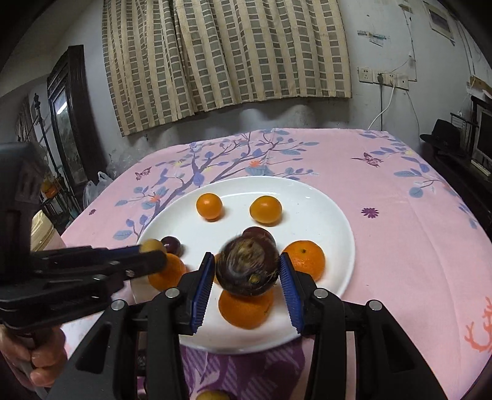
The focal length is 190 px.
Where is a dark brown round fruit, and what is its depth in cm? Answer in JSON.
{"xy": [247, 267], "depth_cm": 11.7}
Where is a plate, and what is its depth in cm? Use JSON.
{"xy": [323, 209], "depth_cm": 22.4}
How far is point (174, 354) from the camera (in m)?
0.045
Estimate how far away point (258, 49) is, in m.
0.648
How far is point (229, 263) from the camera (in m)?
0.121
